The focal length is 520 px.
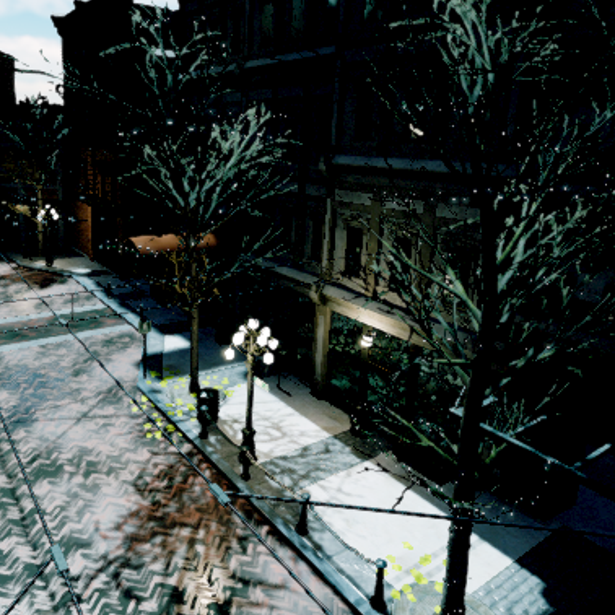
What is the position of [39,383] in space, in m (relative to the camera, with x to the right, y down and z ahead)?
(-8.73, 2.44, 16.22)

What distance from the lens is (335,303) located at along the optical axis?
1544 cm

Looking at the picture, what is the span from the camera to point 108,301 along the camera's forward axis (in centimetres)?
2389

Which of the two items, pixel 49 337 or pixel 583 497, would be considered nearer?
pixel 583 497

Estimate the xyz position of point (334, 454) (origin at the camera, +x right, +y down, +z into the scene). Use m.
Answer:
(0.55, 3.66, 14.12)

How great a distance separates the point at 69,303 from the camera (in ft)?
77.5

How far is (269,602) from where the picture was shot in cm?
987

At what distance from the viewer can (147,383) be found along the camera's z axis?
653 inches

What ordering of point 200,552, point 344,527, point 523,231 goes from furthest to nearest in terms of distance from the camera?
point 344,527, point 200,552, point 523,231

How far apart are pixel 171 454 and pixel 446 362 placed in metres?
8.50

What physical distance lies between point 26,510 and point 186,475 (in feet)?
11.7

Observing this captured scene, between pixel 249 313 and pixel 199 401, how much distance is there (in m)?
5.59

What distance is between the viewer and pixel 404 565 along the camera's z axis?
10.9 meters

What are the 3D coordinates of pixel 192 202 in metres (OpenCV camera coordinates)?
(-3.50, -3.18, 15.09)

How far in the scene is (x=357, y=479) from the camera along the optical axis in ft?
43.6

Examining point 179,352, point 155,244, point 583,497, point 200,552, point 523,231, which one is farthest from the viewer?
point 179,352

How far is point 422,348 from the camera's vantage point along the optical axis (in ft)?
45.1

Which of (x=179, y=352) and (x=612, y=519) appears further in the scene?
(x=179, y=352)

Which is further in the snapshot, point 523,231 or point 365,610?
point 365,610

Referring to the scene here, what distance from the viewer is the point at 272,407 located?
16.1m

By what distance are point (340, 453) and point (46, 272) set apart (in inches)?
867

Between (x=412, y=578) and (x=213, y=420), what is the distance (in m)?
6.33

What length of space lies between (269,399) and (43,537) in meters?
7.54
